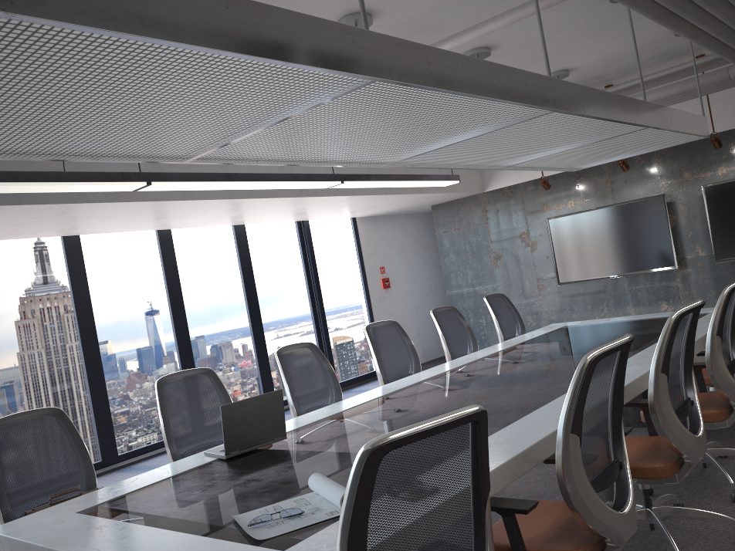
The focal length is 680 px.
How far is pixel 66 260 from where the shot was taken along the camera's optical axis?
7.37 meters

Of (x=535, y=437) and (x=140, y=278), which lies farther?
(x=140, y=278)

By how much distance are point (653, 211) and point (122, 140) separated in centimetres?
725

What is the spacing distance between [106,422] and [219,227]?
283cm

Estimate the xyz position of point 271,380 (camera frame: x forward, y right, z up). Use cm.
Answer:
(921, -129, -141)

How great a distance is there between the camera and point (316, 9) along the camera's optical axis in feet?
14.9

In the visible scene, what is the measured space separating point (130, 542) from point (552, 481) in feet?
9.72

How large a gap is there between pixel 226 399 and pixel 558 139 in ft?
9.95

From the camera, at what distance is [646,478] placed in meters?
3.11

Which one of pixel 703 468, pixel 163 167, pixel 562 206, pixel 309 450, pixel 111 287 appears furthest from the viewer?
pixel 562 206

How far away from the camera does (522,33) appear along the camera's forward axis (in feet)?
18.9

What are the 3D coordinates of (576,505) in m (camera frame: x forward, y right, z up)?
(2.33, 0.71, -0.79)

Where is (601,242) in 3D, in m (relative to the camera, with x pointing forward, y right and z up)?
(9.05, 3.10, 0.44)

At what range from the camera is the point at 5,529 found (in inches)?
114

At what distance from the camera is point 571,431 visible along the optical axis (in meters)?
2.29

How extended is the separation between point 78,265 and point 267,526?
19.4 feet

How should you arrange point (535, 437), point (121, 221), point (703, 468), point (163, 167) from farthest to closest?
point (121, 221) > point (163, 167) > point (703, 468) > point (535, 437)

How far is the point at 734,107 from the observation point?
26.1ft

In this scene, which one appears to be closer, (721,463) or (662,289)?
(721,463)

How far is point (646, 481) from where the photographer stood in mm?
3279

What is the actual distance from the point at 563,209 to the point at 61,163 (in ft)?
21.4

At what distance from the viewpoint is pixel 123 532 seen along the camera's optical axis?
8.39 feet

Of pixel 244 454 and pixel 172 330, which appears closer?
pixel 244 454
